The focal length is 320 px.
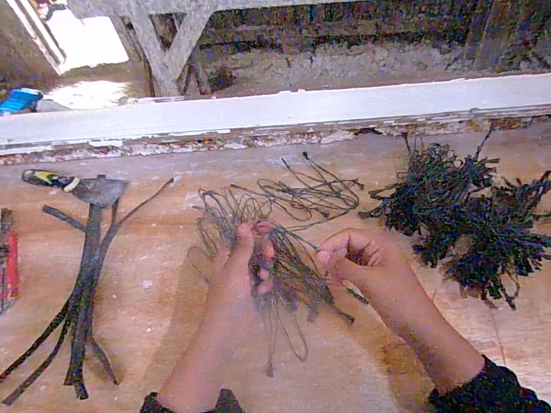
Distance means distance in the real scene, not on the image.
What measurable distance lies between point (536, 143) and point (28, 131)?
85.4 centimetres

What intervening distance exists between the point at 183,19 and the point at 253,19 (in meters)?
1.135

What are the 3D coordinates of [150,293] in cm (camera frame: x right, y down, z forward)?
(-16.4, 11.5, 43.0)

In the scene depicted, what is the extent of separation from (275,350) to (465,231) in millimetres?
285

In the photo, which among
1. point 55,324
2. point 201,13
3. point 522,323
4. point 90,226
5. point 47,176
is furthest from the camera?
point 201,13

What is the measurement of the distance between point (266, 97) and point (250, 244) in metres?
0.366

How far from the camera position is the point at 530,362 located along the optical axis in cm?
33.7

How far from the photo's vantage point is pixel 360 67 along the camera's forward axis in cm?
224.1

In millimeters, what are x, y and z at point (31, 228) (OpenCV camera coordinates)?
(-375, 35, 511)

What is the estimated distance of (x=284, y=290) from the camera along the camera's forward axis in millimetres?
404

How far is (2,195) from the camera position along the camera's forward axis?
0.562m

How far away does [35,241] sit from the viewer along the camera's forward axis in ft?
1.626

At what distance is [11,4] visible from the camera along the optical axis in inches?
81.10

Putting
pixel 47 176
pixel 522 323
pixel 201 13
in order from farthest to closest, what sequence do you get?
pixel 201 13
pixel 47 176
pixel 522 323

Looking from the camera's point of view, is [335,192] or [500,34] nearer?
[335,192]

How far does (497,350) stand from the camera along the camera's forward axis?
349mm

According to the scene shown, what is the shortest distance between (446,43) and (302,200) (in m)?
2.231

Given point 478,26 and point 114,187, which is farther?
point 478,26

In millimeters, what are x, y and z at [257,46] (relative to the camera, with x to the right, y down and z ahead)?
(-119, -1101, 2266)

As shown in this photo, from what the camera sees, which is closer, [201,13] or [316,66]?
[201,13]

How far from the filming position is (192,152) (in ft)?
1.953

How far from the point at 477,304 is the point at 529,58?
2185mm

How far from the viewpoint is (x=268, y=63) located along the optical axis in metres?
2.288
